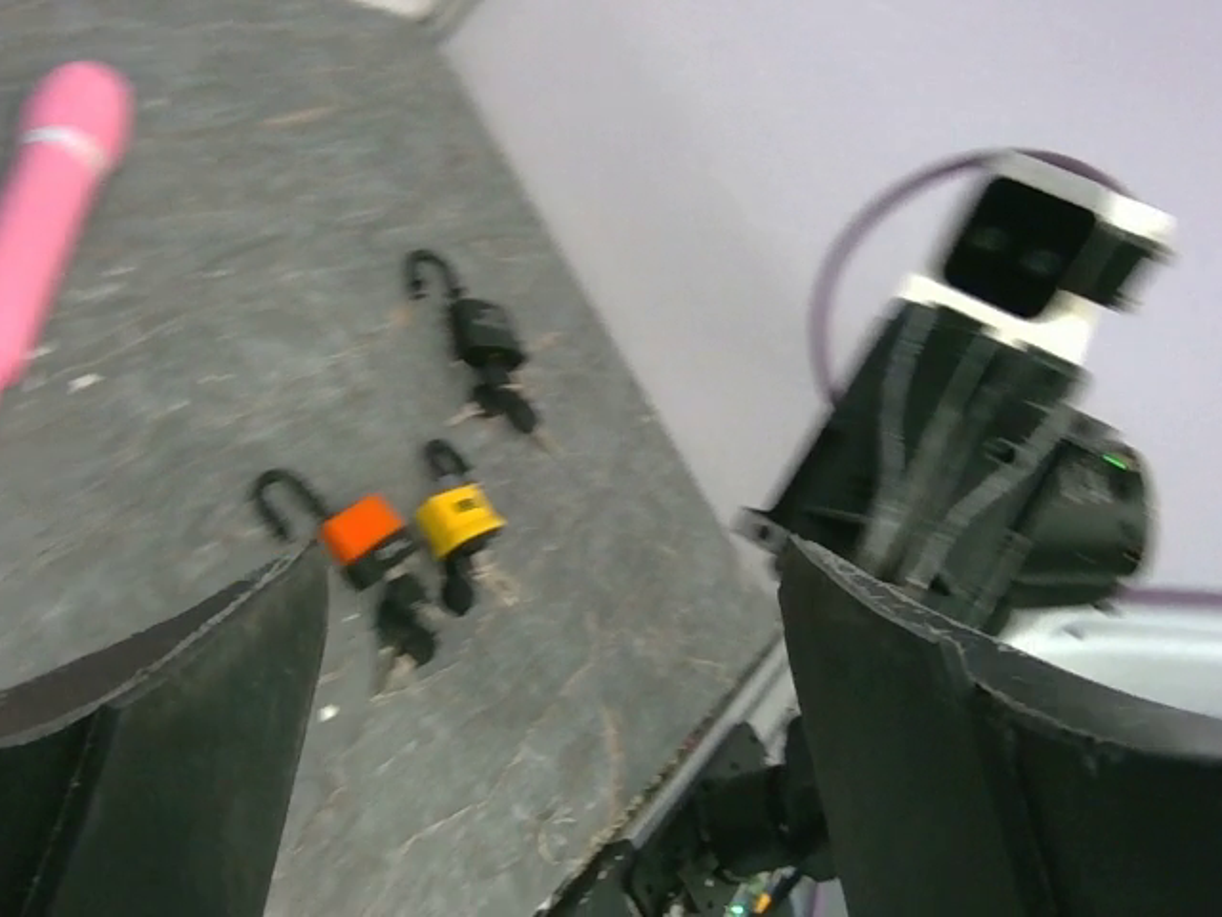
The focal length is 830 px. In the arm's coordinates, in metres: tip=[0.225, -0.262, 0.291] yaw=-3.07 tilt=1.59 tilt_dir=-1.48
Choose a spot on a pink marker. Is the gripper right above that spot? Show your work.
Pink marker: pixel (79, 109)
Where the gripper would land: (54, 881)
Offset right in the picture ≈ -0.133 m, ignoring height (the point only appears right of the landing spot because of the viewpoint)
Offset up in the picture ≈ 0.336 m
Picture right, in the arm's axes = (cos(yaw), sin(yaw)) = (cos(-3.07), sin(-3.07)) = (-0.997, -0.072)
Picture up, in the arm's axes = (-sin(yaw), cos(yaw)) = (0.072, -0.997)
Move = offset right × picture right + offset up × picture up = -0.133 × (-0.997, -0.072) + 0.336 × (0.072, -0.997) = (0.157, -0.325) m
Target = tip + move = (0.225, -0.262) + (0.157, -0.325) = (0.382, -0.587) m
Distance to move = √(0.157² + (-0.325)²) = 0.361 m
Lined up (within 0.02 m)? 0.361 ≥ 0.02, so no
